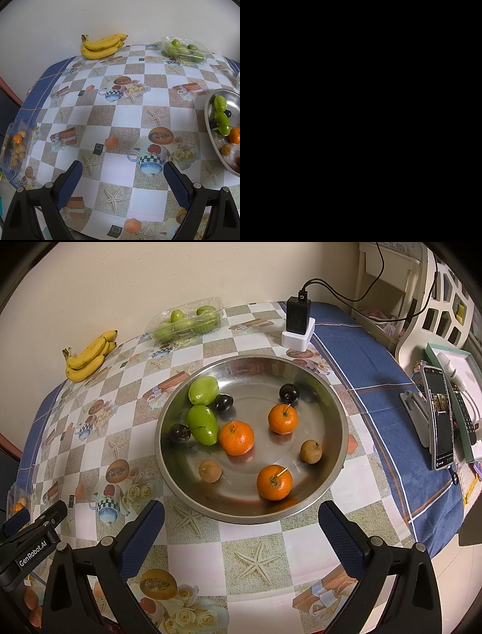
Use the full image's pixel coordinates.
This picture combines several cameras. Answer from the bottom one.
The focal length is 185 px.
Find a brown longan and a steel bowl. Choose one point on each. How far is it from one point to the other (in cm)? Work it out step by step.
Brown longan: at (210, 471), depth ≈ 20.0 cm
Steel bowl: at (317, 496), depth ≈ 15.9 cm
Gap across the image ≈ 10.6 cm
Depth gap = 20.0 − 15.9 = 4.1 cm
Distance = √(gap across the image² + depth gap²) = √(10.6² + 4.1²) = 11.4 cm
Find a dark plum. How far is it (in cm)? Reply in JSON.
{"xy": [179, 433], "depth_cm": 21.4}
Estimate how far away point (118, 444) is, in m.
0.259
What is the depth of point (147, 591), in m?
0.150
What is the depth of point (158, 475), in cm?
22.6
